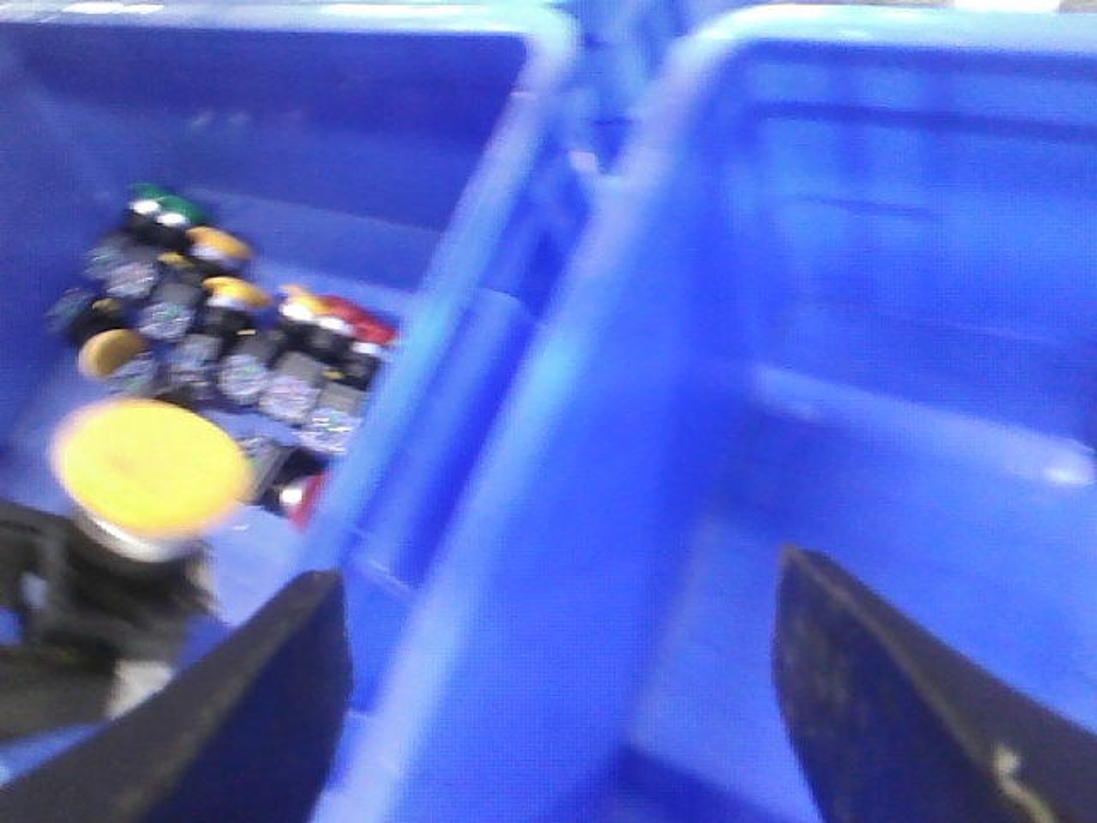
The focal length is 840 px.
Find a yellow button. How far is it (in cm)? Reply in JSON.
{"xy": [146, 463], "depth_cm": 18.4}
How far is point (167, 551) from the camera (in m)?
0.195
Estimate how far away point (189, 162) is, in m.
0.548
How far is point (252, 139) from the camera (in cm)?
49.0
